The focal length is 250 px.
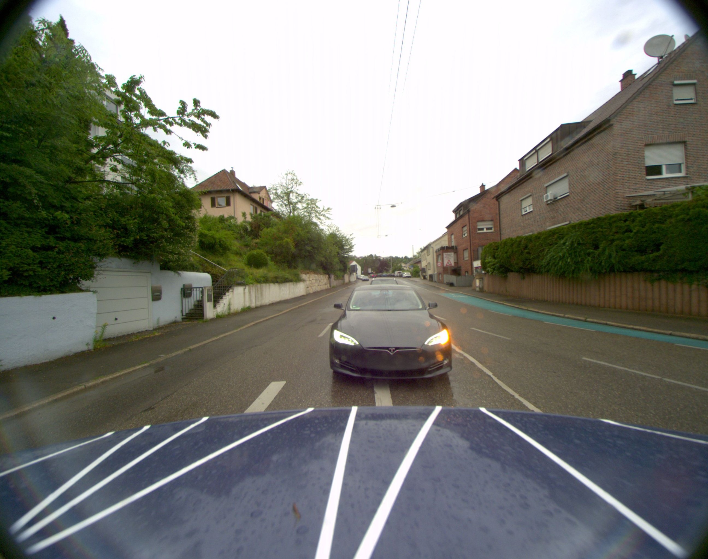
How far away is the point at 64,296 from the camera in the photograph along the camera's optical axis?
591cm

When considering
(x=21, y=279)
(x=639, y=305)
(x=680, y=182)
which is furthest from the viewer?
(x=680, y=182)

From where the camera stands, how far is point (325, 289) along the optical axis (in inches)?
1283

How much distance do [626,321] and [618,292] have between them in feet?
7.46

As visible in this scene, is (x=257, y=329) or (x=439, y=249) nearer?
(x=257, y=329)

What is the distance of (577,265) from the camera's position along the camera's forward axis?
11.5 meters

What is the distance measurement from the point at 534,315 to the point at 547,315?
53 centimetres

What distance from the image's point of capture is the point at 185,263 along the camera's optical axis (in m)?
9.89

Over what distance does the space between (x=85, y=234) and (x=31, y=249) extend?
106 centimetres

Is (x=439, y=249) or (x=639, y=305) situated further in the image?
(x=439, y=249)

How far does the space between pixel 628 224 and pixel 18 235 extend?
18248mm

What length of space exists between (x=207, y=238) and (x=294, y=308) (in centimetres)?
645

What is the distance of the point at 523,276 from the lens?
15176 mm

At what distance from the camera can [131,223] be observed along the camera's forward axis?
8.08m

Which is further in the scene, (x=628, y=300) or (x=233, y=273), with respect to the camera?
(x=233, y=273)

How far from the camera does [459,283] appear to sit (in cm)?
2823

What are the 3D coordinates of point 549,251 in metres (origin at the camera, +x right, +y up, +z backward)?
(9.74, 1.53, -12.44)

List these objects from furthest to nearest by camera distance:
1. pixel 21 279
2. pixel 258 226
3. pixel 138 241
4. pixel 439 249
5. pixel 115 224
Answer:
pixel 439 249
pixel 258 226
pixel 138 241
pixel 115 224
pixel 21 279

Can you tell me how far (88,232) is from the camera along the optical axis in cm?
631

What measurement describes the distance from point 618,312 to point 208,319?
1729 centimetres

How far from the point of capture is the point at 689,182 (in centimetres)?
1156

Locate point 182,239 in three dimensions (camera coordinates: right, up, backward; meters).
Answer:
(-6.92, 1.70, -9.94)

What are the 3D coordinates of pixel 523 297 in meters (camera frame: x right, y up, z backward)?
(10.39, -0.96, -15.36)
